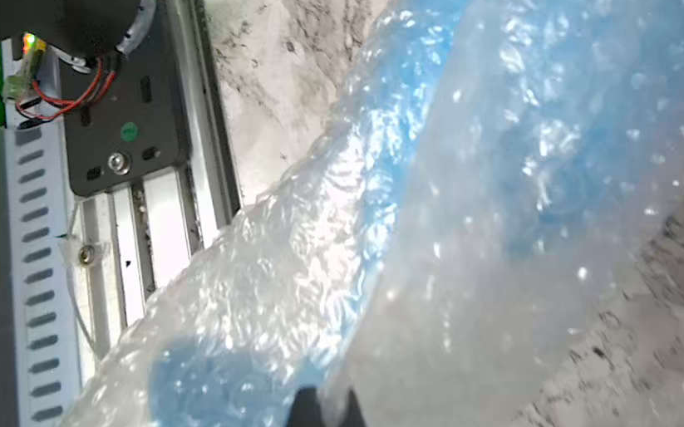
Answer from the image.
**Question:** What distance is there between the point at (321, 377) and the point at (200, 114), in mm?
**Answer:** 225mm

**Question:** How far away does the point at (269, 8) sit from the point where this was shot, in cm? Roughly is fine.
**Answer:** 31cm

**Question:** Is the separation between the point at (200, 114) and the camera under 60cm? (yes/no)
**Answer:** yes

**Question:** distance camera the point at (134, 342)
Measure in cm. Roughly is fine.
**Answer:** 14cm

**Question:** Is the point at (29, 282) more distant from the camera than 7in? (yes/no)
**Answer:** yes

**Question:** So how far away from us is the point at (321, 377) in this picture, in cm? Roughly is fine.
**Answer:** 11cm

